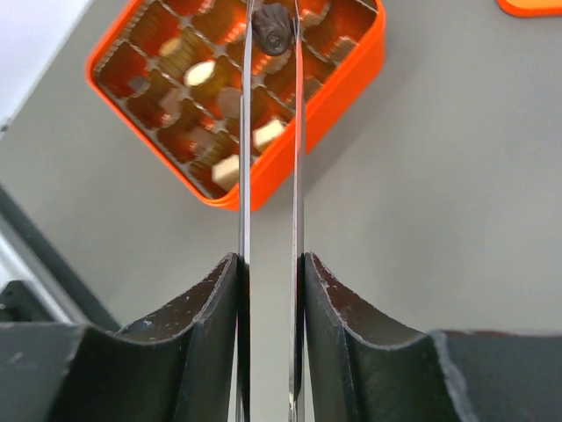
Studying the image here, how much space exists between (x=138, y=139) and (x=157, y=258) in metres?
0.118

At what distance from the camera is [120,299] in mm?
324

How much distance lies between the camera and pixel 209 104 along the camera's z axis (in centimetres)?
28.4

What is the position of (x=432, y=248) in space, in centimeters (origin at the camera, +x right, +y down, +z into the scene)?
(11.1, 2.5, 25.1)

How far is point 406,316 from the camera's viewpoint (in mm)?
251

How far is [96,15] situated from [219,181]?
257mm

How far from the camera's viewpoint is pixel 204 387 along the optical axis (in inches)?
2.74

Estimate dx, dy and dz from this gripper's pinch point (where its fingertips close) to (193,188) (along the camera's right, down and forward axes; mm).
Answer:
(-59, -38, 98)

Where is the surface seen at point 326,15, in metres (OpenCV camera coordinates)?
(0.034, -0.147, 0.253)

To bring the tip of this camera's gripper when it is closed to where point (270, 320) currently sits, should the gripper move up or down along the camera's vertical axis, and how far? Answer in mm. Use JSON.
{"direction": "down", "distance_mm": 67}

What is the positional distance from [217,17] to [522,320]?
32.4 centimetres

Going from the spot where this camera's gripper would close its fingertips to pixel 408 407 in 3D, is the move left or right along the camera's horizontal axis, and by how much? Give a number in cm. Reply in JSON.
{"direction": "right", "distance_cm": 1.9}

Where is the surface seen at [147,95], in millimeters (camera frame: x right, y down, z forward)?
(-115, -102, 294)

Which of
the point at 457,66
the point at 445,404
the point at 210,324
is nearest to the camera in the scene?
the point at 445,404

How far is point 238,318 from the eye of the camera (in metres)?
0.131

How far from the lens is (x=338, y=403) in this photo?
6.7 centimetres

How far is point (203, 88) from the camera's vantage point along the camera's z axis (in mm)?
277

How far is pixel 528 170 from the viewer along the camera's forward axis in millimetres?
238

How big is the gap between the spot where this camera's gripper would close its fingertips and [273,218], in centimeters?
14.0

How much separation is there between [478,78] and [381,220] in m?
0.127

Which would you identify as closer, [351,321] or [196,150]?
[351,321]

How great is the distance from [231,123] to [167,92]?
0.279 feet

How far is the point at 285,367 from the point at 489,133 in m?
0.235

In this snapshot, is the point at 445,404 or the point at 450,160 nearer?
the point at 445,404

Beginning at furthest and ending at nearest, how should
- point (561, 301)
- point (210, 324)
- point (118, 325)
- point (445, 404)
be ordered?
point (118, 325)
point (561, 301)
point (210, 324)
point (445, 404)

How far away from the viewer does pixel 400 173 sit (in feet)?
0.861

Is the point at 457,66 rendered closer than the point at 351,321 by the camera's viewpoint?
No
